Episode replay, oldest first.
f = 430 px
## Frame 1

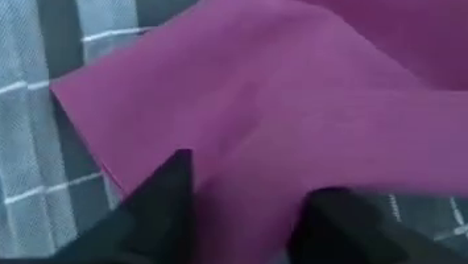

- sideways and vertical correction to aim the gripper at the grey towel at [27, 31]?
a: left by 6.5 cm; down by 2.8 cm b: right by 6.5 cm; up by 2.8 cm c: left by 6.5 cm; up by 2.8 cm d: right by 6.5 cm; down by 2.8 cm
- c: left by 6.5 cm; up by 2.8 cm
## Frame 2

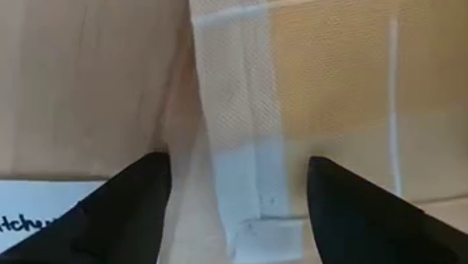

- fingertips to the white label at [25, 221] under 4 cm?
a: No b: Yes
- a: No
